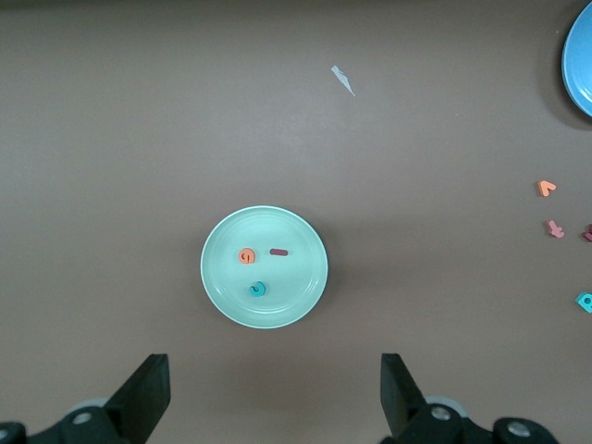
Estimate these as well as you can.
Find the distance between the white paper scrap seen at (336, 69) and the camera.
21.2 inches
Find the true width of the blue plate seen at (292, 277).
7.8 inches
